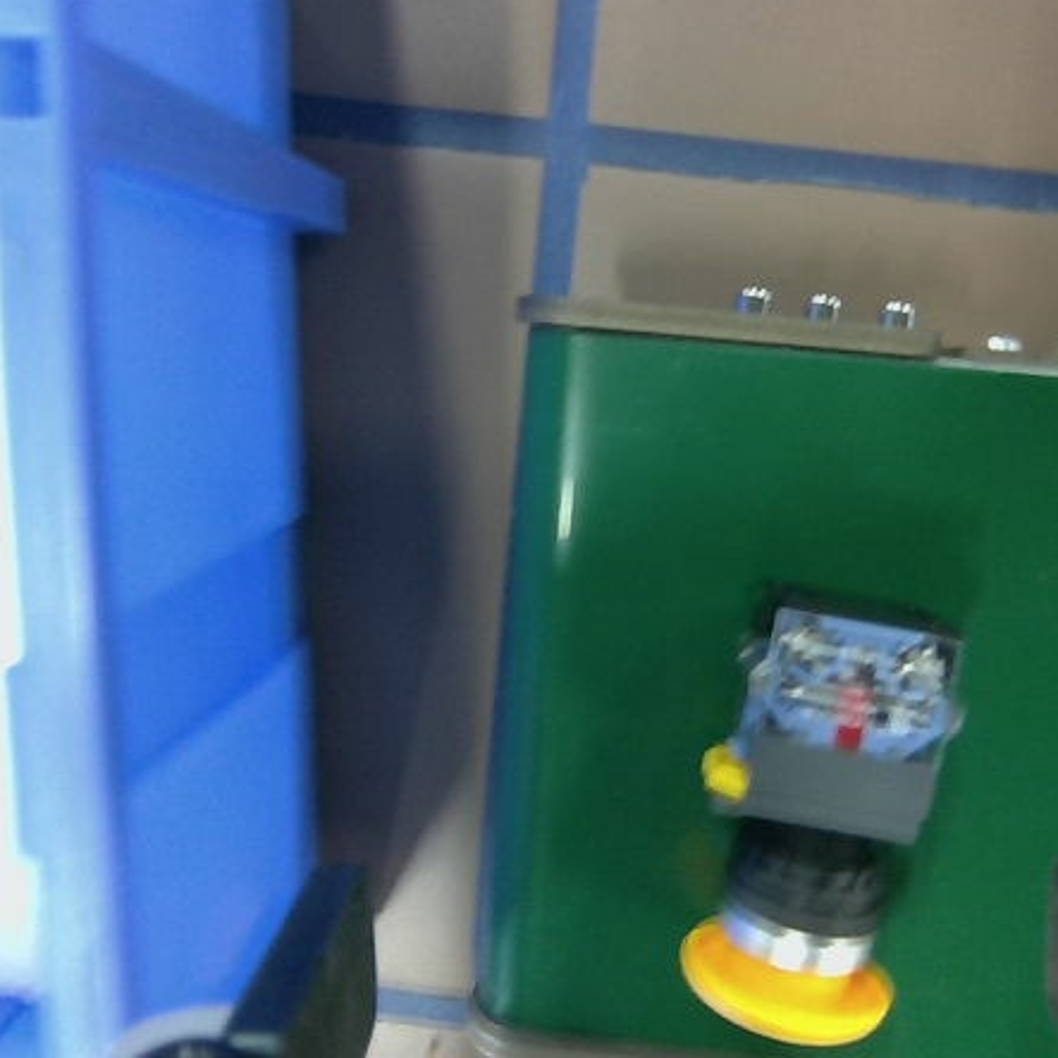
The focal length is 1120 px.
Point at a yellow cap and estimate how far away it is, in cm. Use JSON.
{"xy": [777, 1004], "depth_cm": 22.6}
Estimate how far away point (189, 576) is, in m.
0.21
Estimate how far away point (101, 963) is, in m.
0.18
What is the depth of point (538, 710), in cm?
23.2
